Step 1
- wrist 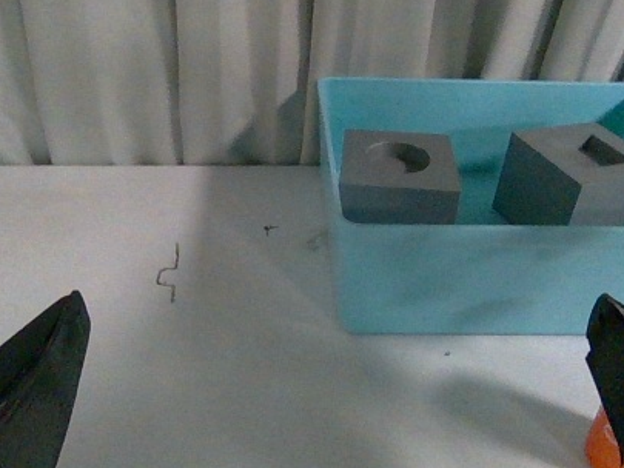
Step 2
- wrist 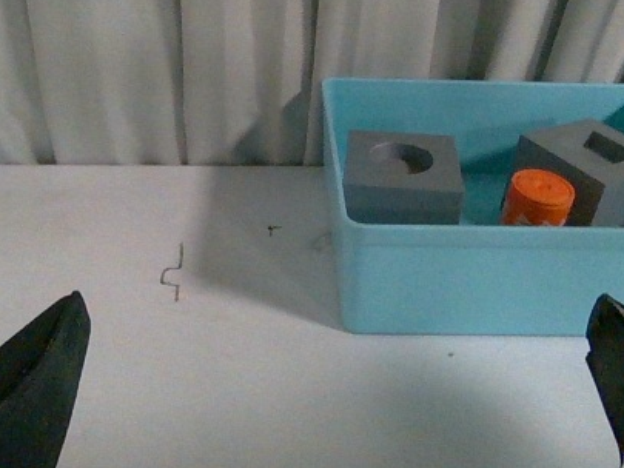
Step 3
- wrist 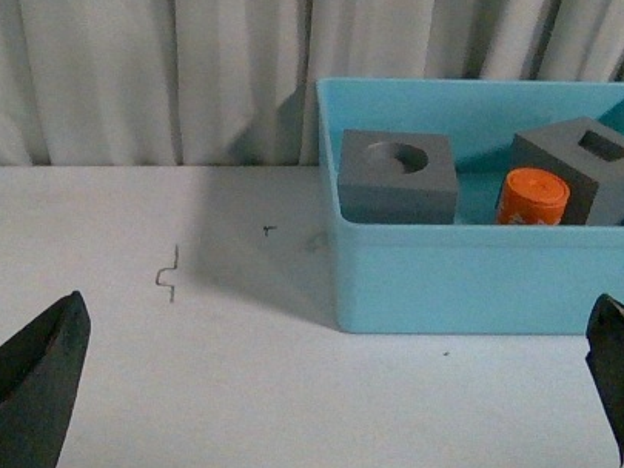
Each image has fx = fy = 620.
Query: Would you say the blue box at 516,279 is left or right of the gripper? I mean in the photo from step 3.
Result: From what I can see, right.
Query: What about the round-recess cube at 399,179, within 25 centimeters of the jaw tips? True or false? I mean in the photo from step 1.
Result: False.
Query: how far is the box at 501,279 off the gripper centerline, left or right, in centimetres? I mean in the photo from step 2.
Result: I'd say 14.5 centimeters right.
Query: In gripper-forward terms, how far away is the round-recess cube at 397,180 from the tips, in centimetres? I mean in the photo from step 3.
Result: About 30.7 centimeters along the axis.
